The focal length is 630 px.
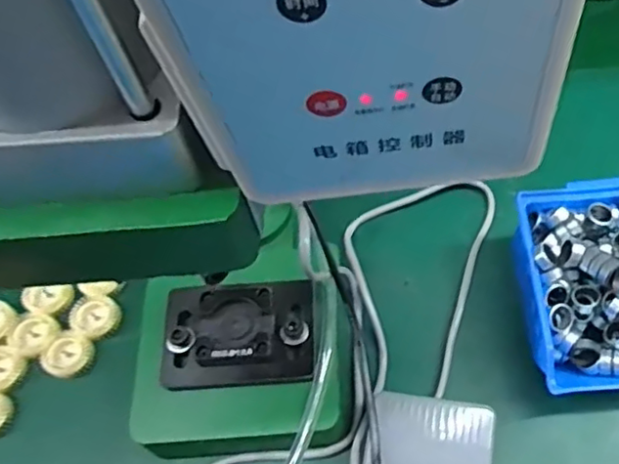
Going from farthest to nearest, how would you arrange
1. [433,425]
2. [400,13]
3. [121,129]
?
[433,425]
[121,129]
[400,13]

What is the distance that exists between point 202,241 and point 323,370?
192 mm

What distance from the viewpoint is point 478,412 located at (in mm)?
371

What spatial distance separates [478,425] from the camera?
0.369 m

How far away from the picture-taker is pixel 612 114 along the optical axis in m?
0.537

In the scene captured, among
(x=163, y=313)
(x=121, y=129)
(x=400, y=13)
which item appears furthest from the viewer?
(x=163, y=313)

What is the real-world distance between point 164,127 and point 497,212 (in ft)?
1.148

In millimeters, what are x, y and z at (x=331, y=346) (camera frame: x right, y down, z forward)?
(15, 72, 393)

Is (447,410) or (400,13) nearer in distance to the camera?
(400,13)

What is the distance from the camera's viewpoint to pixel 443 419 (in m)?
0.373

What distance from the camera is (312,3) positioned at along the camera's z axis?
13.1 cm

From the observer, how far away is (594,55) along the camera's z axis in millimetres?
569

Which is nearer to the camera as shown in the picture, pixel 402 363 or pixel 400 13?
pixel 400 13

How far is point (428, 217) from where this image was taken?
0.487 metres

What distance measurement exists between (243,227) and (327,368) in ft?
0.634

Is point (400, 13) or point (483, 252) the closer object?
point (400, 13)

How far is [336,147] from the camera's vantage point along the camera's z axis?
17.5cm

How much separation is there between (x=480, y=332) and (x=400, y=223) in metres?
0.109

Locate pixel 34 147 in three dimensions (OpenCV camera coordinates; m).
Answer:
(-0.071, -0.022, 0.182)

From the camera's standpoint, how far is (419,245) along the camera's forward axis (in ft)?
1.558

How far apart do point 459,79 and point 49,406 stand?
399mm

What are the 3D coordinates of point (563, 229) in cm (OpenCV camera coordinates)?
(16.8, -0.2, 39.6)

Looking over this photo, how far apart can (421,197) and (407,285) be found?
0.258 ft
